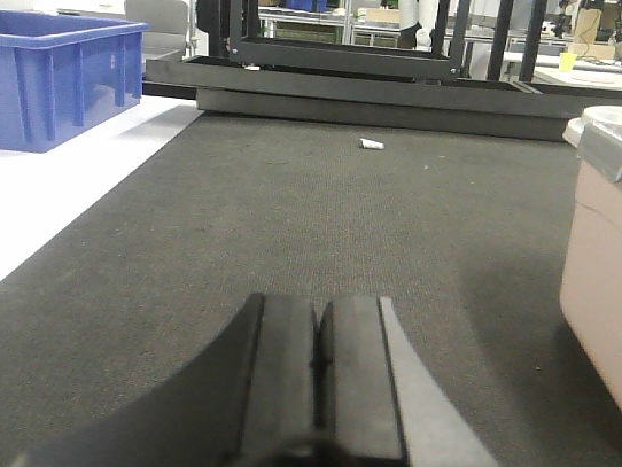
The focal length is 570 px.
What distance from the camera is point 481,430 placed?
1.041 ft

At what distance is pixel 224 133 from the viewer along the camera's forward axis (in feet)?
3.10

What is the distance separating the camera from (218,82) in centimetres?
102.1

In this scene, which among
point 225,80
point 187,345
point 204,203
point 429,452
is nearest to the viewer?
point 429,452

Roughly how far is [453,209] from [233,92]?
0.54 m

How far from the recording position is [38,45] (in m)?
0.73

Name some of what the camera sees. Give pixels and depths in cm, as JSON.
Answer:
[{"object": "small white scrap", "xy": [373, 144], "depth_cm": 91.2}, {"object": "blue crate", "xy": [38, 74], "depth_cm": 76.4}]

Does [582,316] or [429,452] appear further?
[582,316]

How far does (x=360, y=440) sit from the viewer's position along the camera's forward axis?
0.244ft

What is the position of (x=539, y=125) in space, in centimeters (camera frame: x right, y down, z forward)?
(42.6, -20.1, 106.0)

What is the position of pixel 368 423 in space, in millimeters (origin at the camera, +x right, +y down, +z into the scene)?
(8, 25, 77)

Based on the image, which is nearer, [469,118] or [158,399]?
[158,399]

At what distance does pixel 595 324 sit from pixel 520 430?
9.9 centimetres

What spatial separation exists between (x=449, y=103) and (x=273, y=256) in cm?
66.5

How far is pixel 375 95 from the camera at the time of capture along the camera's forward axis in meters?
1.02

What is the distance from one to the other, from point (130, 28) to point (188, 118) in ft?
0.60

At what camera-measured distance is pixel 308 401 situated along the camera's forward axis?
81 millimetres

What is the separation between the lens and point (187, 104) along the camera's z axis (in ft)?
3.73
